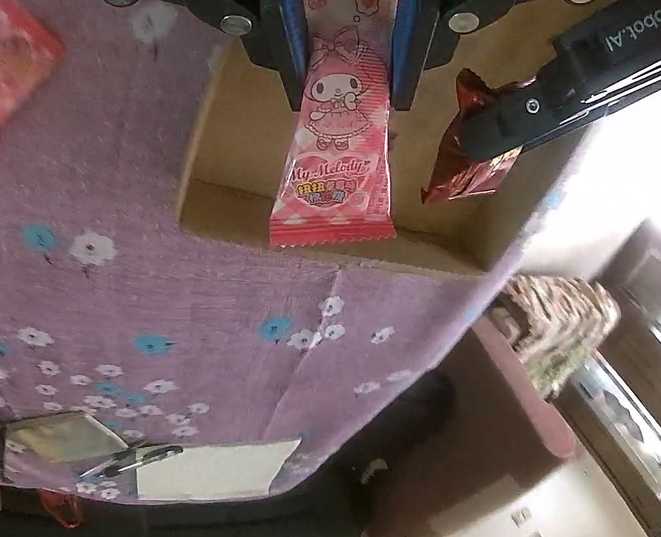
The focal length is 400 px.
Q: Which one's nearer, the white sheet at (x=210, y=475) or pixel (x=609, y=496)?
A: the white sheet at (x=210, y=475)
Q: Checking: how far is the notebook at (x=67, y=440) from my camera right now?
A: approximately 296 mm
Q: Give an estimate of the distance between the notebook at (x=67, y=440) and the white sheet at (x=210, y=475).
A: approximately 184 mm
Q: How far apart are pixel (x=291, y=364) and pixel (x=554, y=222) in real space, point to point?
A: approximately 1737 mm
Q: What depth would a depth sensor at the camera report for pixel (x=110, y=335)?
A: approximately 230 mm
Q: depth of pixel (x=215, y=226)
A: approximately 161 mm
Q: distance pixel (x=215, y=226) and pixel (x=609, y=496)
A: approximately 3384 mm
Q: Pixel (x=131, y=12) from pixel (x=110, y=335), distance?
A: approximately 193 mm
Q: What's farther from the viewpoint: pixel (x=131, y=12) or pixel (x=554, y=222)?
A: pixel (x=554, y=222)
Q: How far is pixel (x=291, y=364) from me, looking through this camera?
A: approximately 308 mm
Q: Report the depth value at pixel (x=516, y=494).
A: approximately 1022 mm
